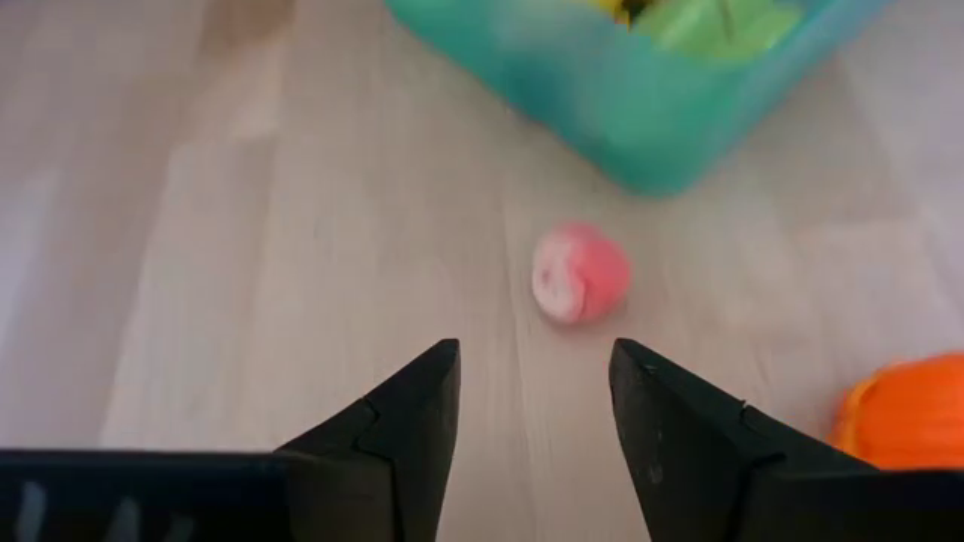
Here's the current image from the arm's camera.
Question: Left of the end effector or right of it, where's the teal container at <651, 104>?
Answer: right

Question: How far forward until the jaws are level with the small pink-red produce ball at <580, 264>? Answer in centimeters. Just the number.
Answer: 3.8

Question: up or down in the cam view to aim at the small pink-red produce ball at <580, 264>
Answer: up

Question: teleop check: sideways distance from claw to the small pink-red produce ball at <580, 264>? Answer in centimeters. Just the number. Use signs: + is right.
Answer: 1.7

